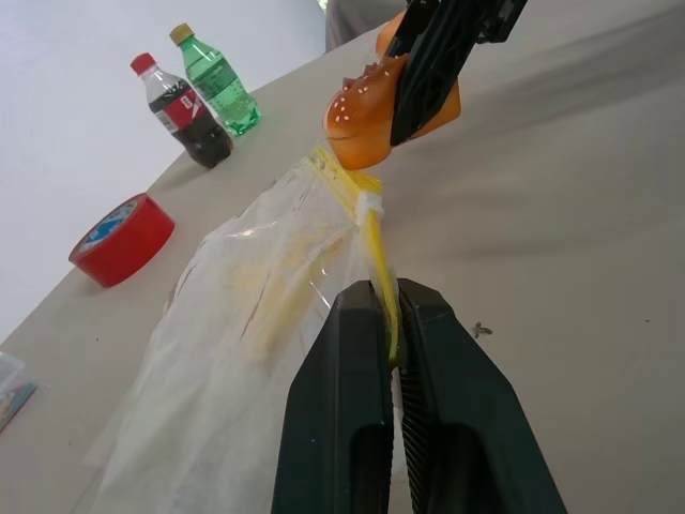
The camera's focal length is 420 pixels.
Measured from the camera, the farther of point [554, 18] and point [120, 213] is point [120, 213].
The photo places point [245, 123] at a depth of 618 mm.
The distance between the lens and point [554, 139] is 229 mm.
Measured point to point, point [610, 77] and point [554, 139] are 58 mm apart.
